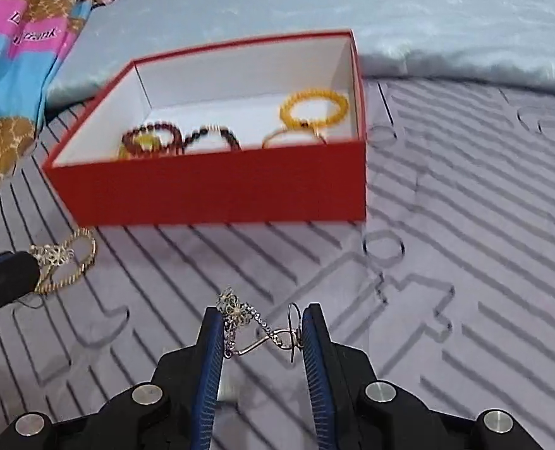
Tell me the distance from the viewpoint to the spot at pixel [100, 88].
1: 435 mm
2: 278 mm
3: 1067 mm
4: 682 mm
1
From the camera's point of view, is the spot at pixel [253, 236] or the spot at pixel [249, 428] farther away?
1: the spot at pixel [253, 236]
2: the spot at pixel [249, 428]
1
What distance separates the spot at pixel [107, 271] from the camera?
1: 847 mm
2: 569 mm
3: 257 mm
4: 382 mm
3
quick q: the spot at pixel [291, 360] under 100 mm from the cam?
1: Yes
2: No
2
